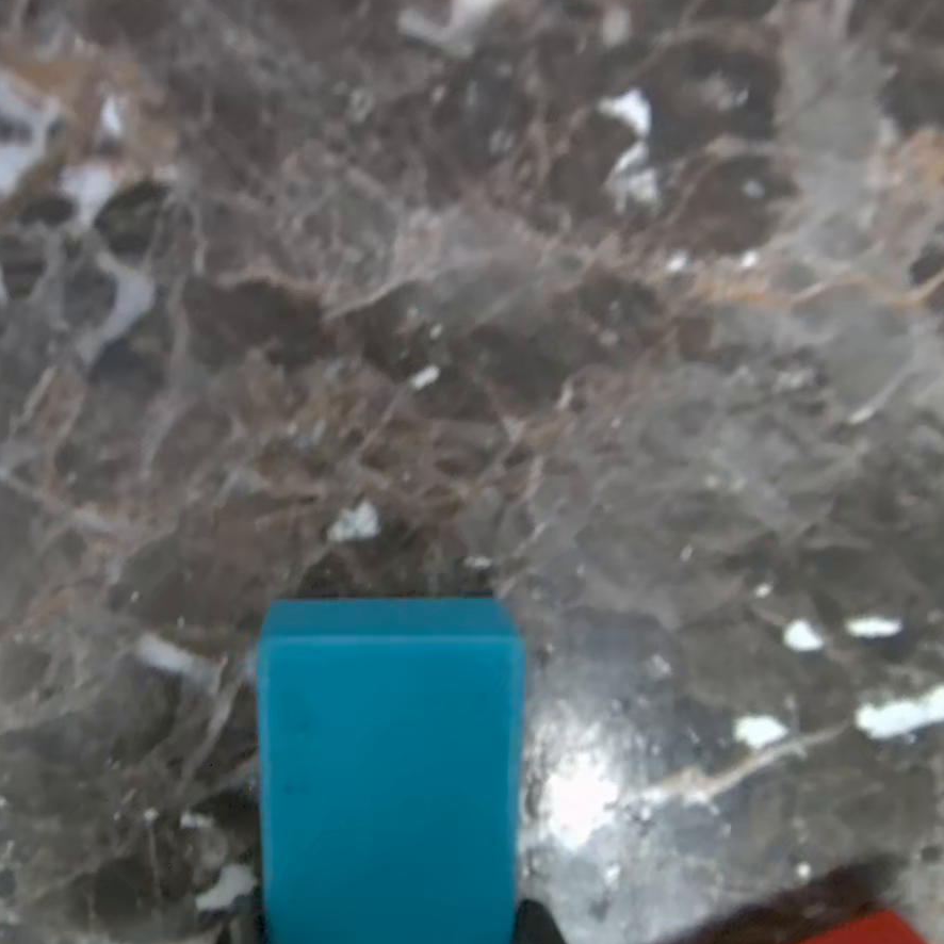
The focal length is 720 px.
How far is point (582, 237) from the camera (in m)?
0.083
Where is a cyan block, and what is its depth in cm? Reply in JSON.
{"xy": [393, 683], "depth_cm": 7.8}
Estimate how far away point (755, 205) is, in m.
0.083
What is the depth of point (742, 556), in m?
0.091
